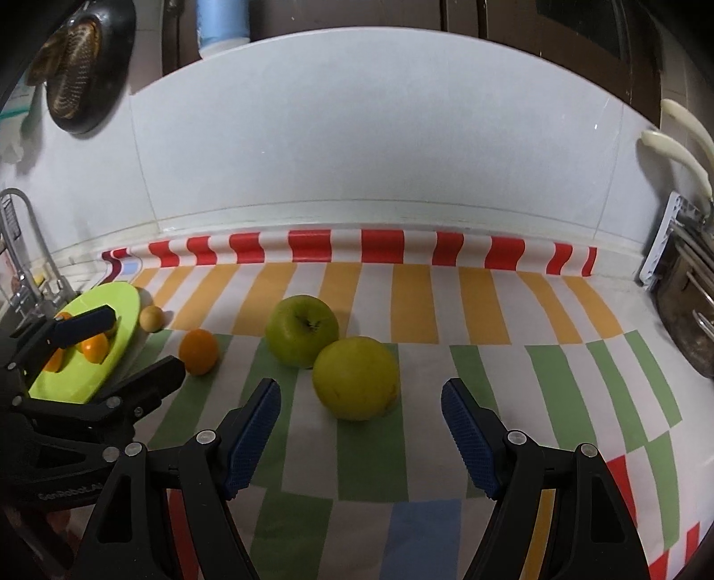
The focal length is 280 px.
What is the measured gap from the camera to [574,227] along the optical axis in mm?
258

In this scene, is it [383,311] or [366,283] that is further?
[366,283]

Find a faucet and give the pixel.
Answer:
(45, 254)

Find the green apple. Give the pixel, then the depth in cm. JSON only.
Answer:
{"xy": [302, 330], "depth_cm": 16.6}

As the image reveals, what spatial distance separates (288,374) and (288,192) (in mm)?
191

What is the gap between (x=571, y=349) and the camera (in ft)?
0.63

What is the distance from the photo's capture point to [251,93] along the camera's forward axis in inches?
7.59

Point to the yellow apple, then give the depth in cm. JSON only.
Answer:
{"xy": [354, 378], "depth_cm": 13.9}

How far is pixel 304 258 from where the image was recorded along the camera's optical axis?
0.963 ft

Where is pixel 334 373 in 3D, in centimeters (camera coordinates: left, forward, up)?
(1.4, 14.2, -3.5)

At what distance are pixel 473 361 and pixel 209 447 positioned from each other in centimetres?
18.1

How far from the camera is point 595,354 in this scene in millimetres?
182

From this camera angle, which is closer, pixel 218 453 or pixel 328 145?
pixel 218 453

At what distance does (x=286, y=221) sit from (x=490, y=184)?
22.3cm

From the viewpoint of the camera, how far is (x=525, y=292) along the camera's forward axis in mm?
252

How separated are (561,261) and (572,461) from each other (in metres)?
0.30

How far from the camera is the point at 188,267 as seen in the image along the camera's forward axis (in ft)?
0.99

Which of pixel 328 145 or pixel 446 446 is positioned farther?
pixel 328 145

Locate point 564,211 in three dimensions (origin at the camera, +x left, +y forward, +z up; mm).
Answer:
(-244, 249, 115)

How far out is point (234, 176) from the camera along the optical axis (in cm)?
25.4
